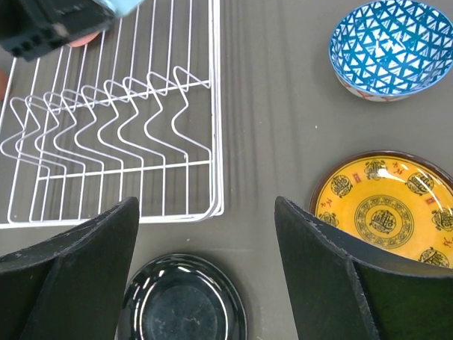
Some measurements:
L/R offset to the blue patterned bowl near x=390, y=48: right by 0.21 metres
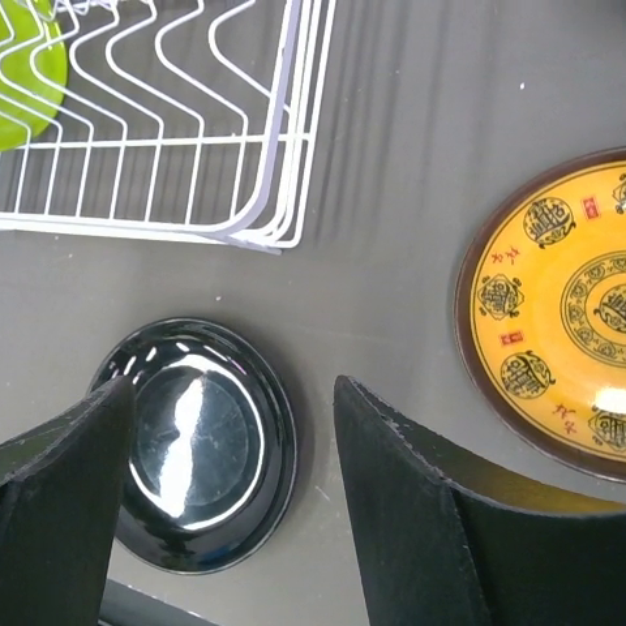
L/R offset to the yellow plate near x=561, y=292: right by 0.16 metres
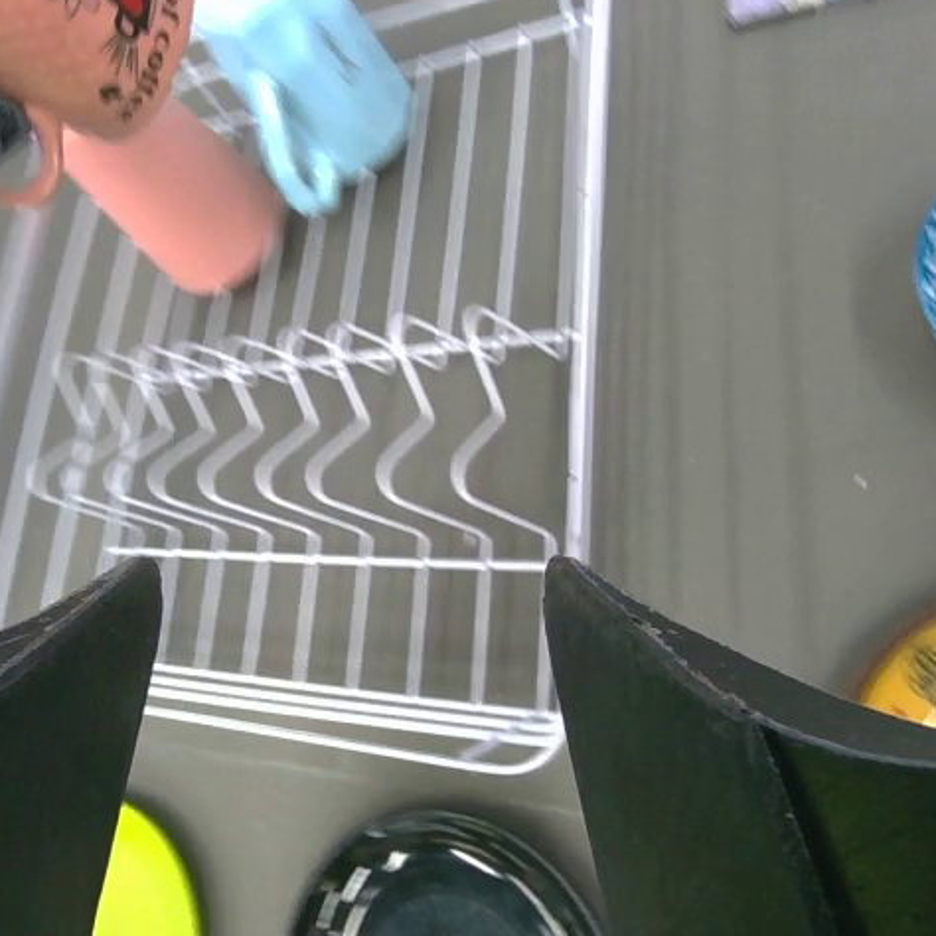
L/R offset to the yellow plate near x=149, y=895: left by 0.11 metres
